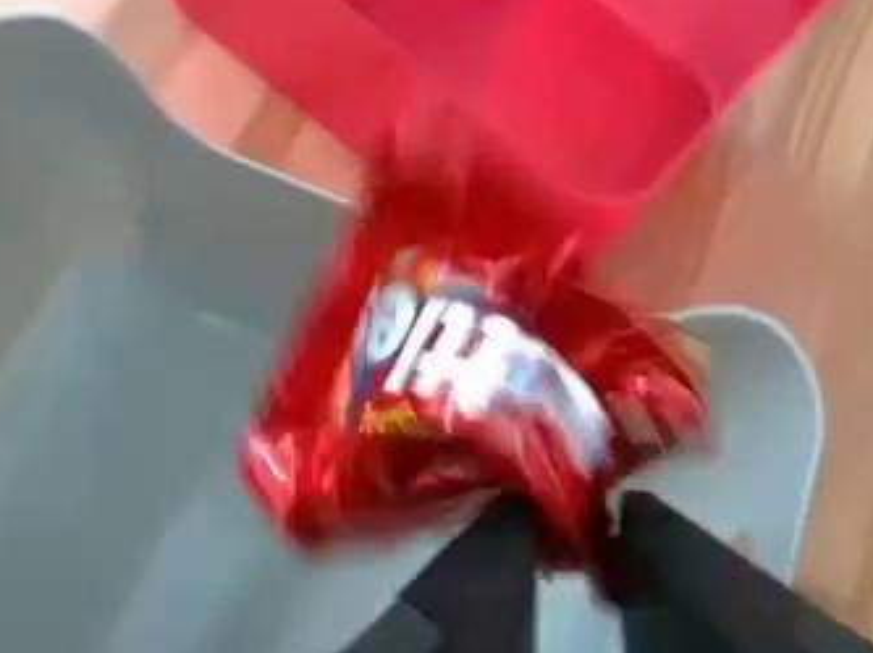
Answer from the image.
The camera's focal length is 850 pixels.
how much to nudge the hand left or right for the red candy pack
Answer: 1.4 cm to the left
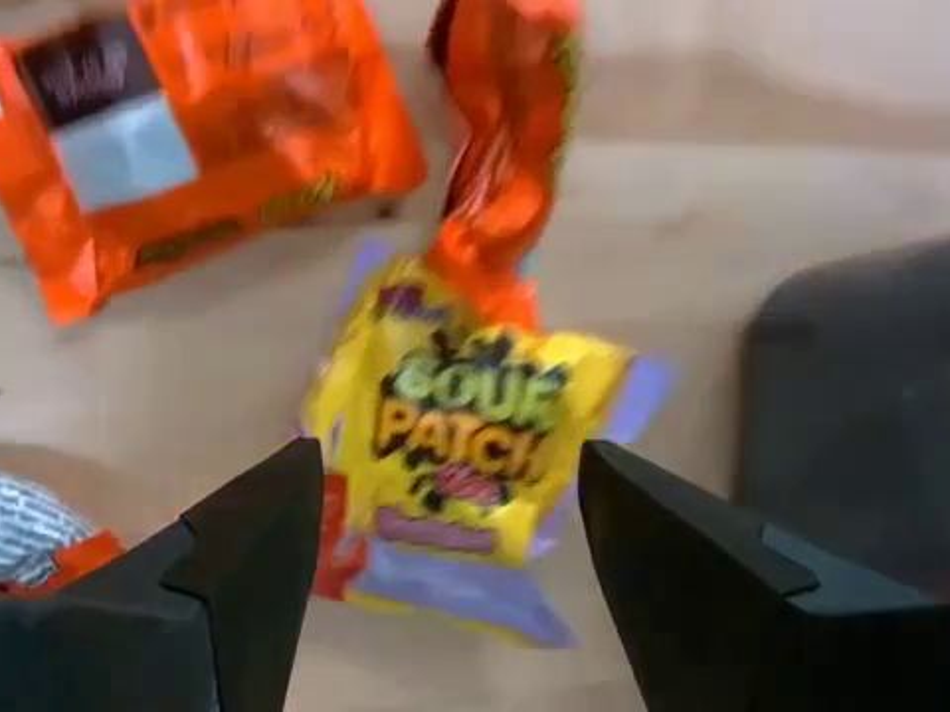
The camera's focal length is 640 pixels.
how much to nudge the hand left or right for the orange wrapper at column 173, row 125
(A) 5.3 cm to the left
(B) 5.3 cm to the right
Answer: A
